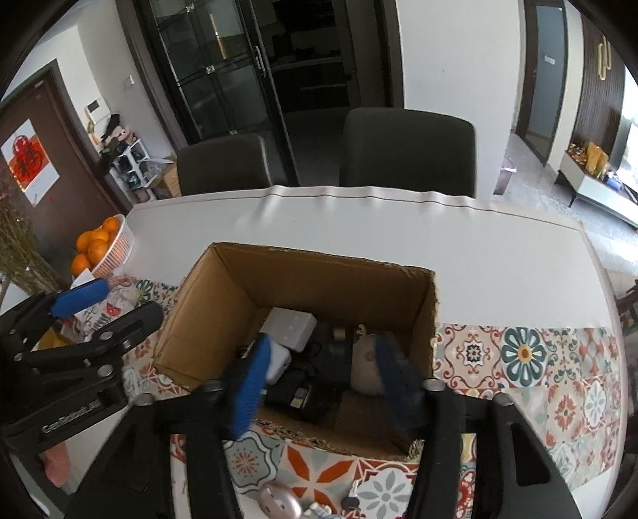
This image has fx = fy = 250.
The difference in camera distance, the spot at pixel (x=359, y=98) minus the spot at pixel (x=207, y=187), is 517 millimetres.
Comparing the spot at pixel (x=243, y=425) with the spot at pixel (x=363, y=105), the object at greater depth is the spot at pixel (x=363, y=105).
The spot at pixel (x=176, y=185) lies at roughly 1566 millimetres from the camera.
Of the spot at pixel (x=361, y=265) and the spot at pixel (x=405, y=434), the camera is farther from the spot at pixel (x=361, y=265).
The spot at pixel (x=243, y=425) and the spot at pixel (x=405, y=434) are 58 millimetres apart.
